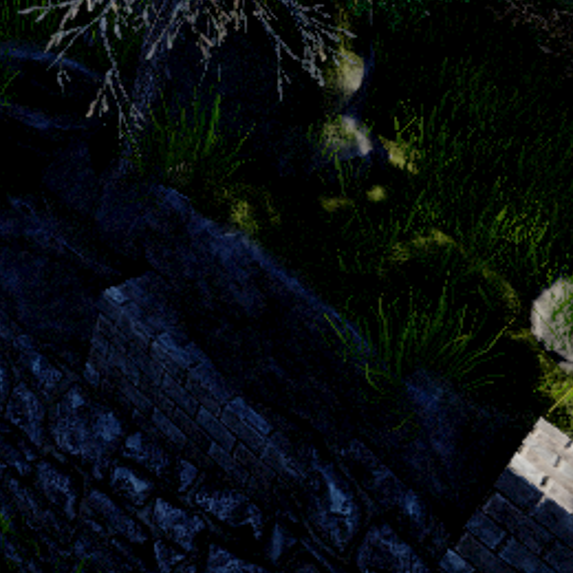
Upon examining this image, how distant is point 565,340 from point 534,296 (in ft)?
1.56

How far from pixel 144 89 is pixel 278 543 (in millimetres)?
3586

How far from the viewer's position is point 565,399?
455 centimetres

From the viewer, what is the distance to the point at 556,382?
183 inches

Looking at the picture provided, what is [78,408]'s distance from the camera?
596 cm

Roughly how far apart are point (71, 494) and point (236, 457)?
1.70 metres

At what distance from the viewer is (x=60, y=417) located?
6.04m

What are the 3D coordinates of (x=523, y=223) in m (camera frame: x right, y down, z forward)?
(1.90, -0.52, 5.47)

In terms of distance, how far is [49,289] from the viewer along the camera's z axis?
6594mm

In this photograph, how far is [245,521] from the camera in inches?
203

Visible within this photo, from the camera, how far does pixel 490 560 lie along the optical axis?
4.02 meters

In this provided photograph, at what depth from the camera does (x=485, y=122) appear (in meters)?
6.94

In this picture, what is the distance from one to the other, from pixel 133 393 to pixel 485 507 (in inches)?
113

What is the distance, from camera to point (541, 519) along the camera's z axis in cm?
371

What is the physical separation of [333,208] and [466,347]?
154 cm

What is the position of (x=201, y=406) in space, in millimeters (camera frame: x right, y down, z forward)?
(-578, 813, 5170)

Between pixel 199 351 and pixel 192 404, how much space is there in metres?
0.37

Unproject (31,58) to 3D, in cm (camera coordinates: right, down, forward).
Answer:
(-255, -233, 706)
